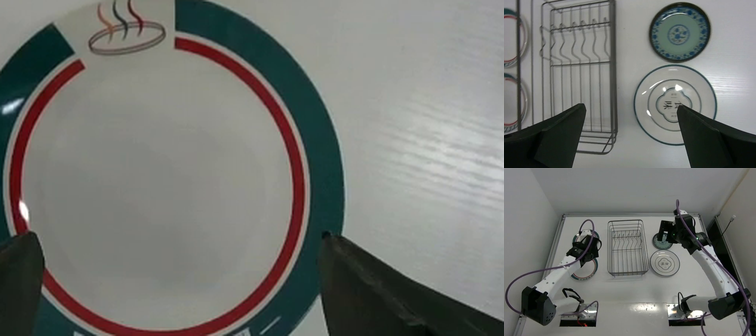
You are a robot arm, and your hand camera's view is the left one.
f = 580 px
TCP to the teal-and-red banded plate near <153, 209> along tool axis ... 11 cm
left or right the teal-and-red banded plate near <153, 209> ... Left
